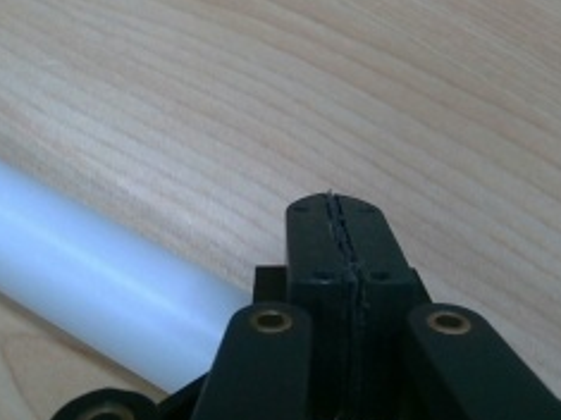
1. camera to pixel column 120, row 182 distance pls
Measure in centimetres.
13.6 centimetres from the camera.
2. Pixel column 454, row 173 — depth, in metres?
Close to 0.139 metres.
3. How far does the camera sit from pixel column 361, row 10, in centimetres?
15.9 centimetres, roughly.
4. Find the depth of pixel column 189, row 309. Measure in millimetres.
Looks like 92 millimetres.
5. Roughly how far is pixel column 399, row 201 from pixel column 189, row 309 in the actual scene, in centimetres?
It comes to 6.7 centimetres.
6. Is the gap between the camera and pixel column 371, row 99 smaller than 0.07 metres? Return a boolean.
False
